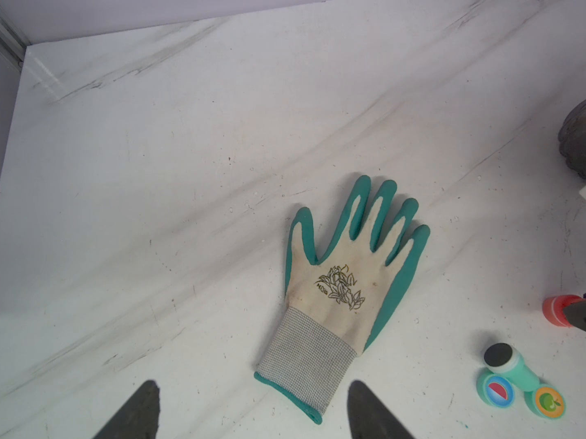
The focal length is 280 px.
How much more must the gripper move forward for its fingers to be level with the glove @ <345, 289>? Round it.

16 cm.

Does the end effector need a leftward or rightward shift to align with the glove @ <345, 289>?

Right.

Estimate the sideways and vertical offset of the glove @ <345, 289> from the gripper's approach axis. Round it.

9 cm right, 7 cm down.

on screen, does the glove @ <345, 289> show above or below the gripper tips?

Above.

